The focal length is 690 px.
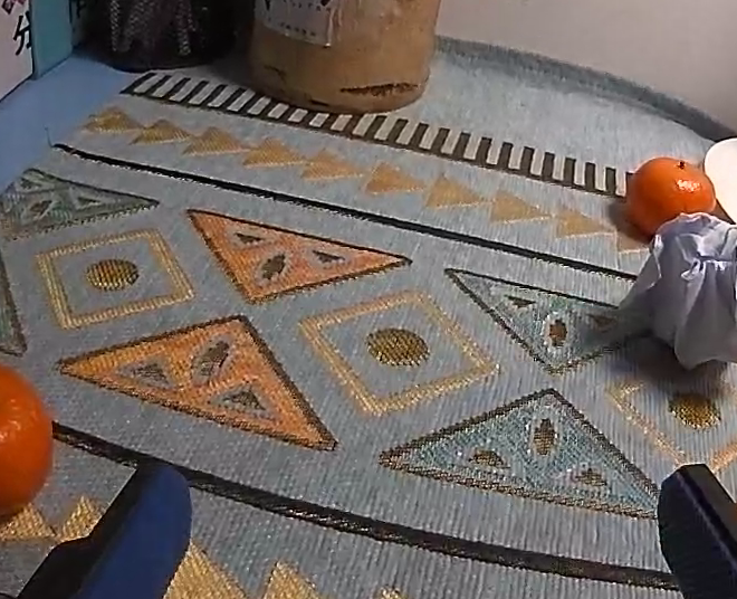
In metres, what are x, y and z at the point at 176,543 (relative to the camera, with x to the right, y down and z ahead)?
(-0.033, 0.041, 0.108)

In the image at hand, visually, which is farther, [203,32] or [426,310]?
[203,32]

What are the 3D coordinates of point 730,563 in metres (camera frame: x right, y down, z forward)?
(0.050, 0.038, 0.082)

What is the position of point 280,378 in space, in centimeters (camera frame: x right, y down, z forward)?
(-2.6, 2.3, 20.4)

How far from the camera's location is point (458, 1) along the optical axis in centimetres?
37.3

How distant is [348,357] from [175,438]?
2.36 inches

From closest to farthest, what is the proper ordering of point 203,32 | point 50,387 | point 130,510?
point 130,510 < point 50,387 < point 203,32

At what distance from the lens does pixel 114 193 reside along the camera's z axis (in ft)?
0.87

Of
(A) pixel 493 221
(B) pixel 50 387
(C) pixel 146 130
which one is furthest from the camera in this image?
(C) pixel 146 130

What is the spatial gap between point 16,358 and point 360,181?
15.8 centimetres

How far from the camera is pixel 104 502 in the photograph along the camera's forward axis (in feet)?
0.54

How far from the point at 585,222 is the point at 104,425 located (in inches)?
8.22

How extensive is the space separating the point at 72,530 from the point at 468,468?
0.354 ft

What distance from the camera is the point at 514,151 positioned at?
0.32 meters

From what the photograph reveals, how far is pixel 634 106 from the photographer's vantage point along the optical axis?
38.1 centimetres

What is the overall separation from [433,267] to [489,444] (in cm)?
7.9

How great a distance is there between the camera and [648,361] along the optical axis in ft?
0.74

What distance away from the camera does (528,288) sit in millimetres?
248

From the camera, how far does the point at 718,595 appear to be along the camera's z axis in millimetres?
84

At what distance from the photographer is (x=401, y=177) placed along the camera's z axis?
29.4 cm

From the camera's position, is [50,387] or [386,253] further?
[386,253]

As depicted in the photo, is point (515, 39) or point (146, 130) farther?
point (515, 39)

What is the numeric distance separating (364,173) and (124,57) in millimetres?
170
